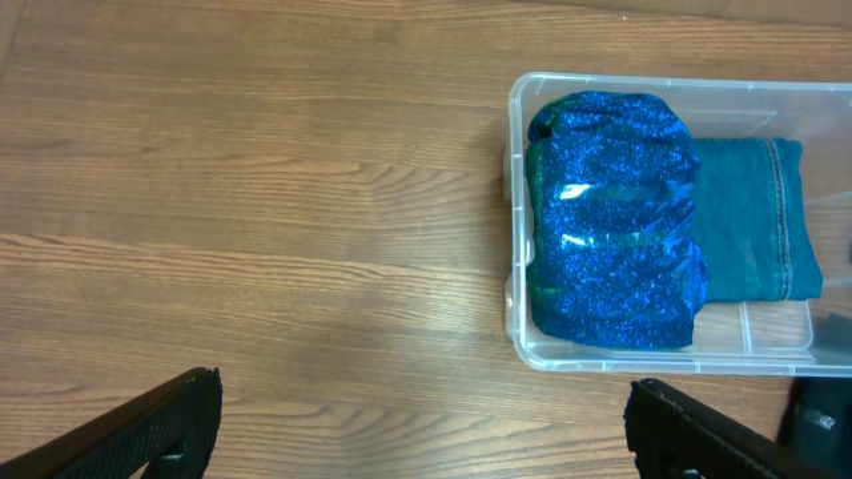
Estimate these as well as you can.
Operator: teleop check: sideways distance from claw to the container at pixel 519,240, in cm?
Robot: right by 8.3
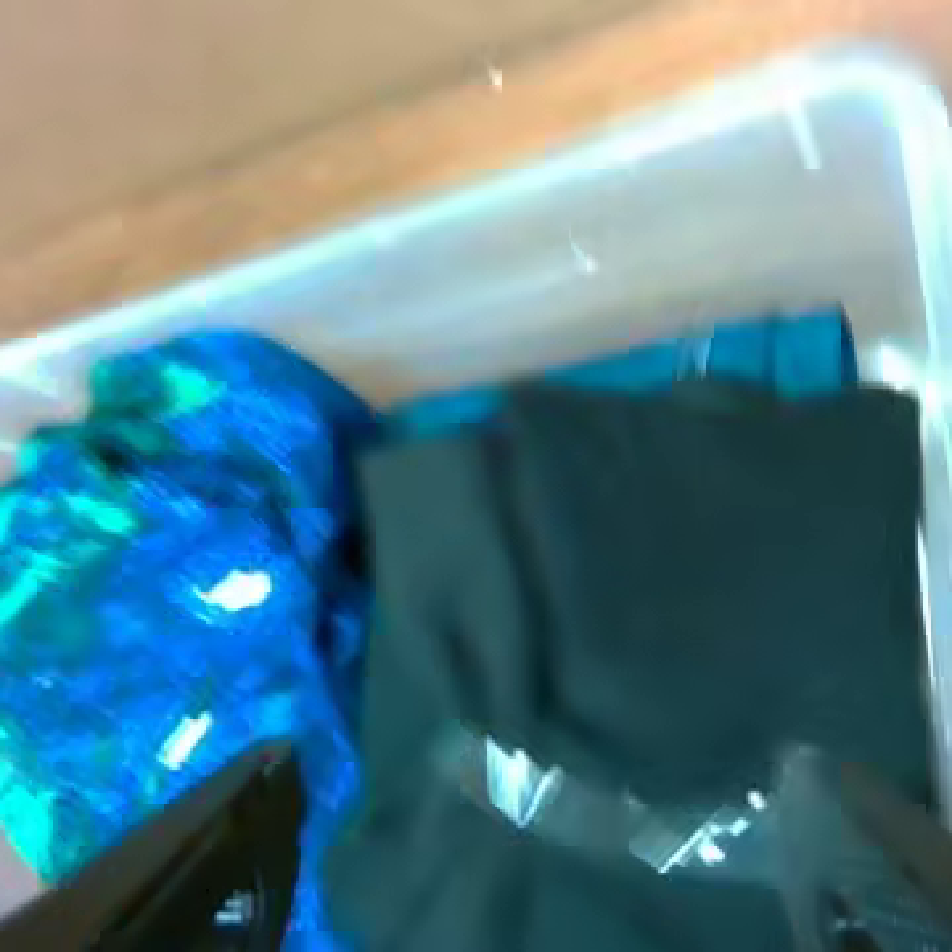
Operator: teleop check: sideways distance from claw to the black cloth at pixel 654,583, in cm?
Robot: right by 3.3
